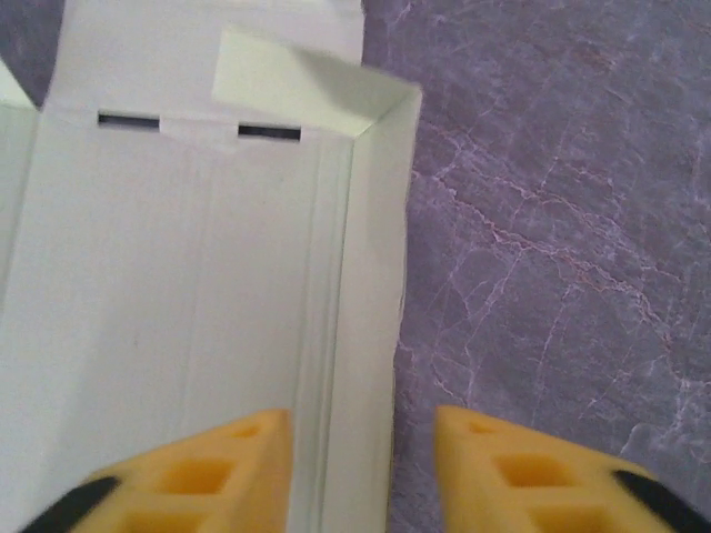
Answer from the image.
(1) Tell me how far into the scene the base panel located at (167,278) sits, measured from the camera. In cm, please. Roughly is fine.
Solution: 14 cm
(2) What distance is there between the base panel located at (167,278) and the point at (446,195), in cm? Roughly is fine.
Solution: 10 cm
(3) Give me the depth of the point at (609,92). In cm, please. Roughly is fine.
Solution: 17 cm
(4) From this vantage point, how far off is the point at (216,277), in cm? Roughly is fine.
Solution: 14 cm
(5) what's the real distance the point at (609,92) to the point at (234,258)
In cm, please. Roughly is fine.
Solution: 15 cm
(6) I need the actual distance from the point at (173,51) to the point at (70,141), not the on-screen one. In cm, please. Roughly is fine.
Solution: 5 cm
(7) The point at (234,258) — depth, in cm? Roughly is fine.
Solution: 14 cm
